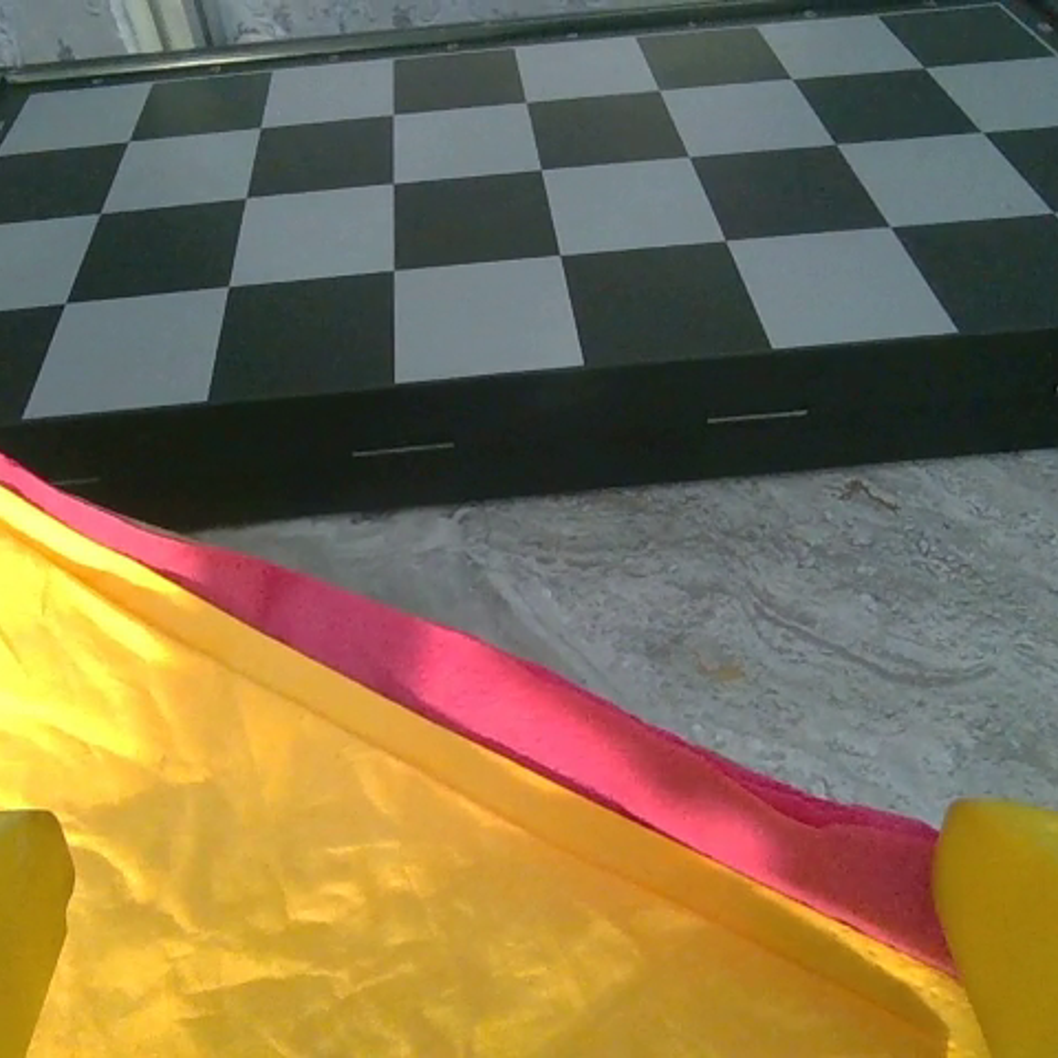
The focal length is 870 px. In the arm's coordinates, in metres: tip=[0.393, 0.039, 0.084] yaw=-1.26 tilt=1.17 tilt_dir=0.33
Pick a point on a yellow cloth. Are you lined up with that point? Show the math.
Yellow cloth: pixel (208, 750)
Where the gripper would land if it went straight down: (506, 982)
Error right in the image ~ -0.052 m
Error up in the image ~ 0.035 m
Image right, in the arm's axes = (cos(yaw), sin(yaw)) = (cos(-1.26), sin(-1.26)) = (0.306, -0.952)
Image up, in the arm's axes = (-sin(yaw), cos(yaw)) = (0.952, 0.306)
Move = error right * image right + error up * image up = -0.052 * (0.306, -0.952) + 0.035 * (0.952, 0.306) = (0.017, 0.060) m
New position = tip + move = (0.393, 0.039) + (0.017, 0.060) = (0.410, 0.099) m
Length of the move = sqrt(0.017**2 + 0.060**2) = 0.062 m
Lined up (within 0.02 m)? 0.062 >= 0.02, so no
